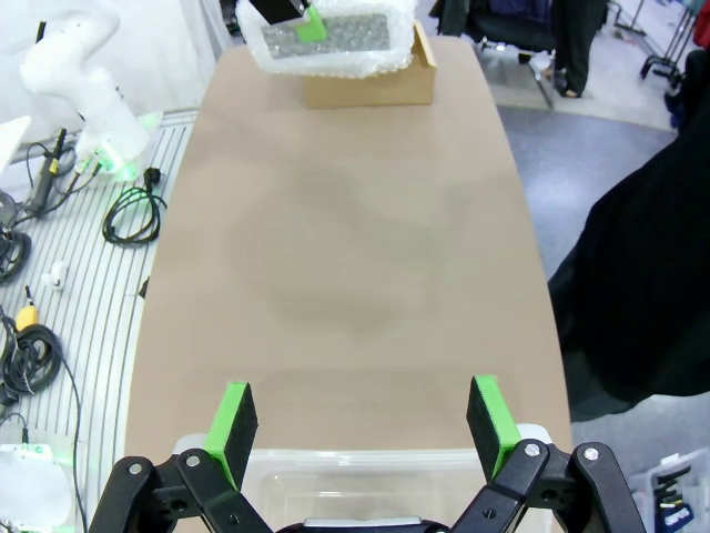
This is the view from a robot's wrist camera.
### Which object has the greater depth, point [645, 505] or point [203, 297]?
Point [645, 505].

### depth of point [539, 62]
I need it in m.
2.252 m.

### Is point [331, 244] less than 1.5 m out from the lens? Yes or no?
Yes.

### depth from camera for point [260, 509]
I need it in m.
0.424 m.

